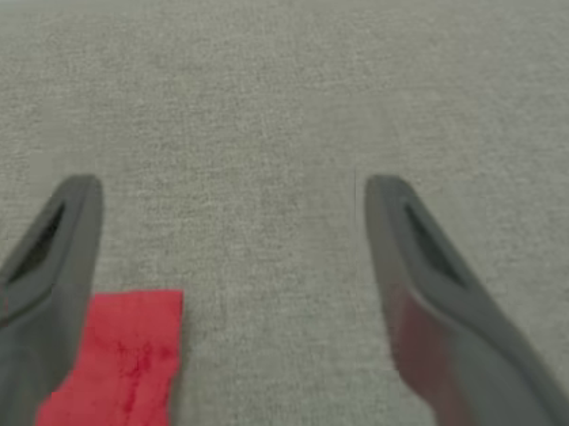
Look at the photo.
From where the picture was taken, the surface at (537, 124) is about ten inches away.
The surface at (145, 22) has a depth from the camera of thirteen inches.
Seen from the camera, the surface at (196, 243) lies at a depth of nine inches.
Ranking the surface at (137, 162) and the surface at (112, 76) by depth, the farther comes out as the surface at (112, 76).
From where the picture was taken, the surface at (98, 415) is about seven inches away.
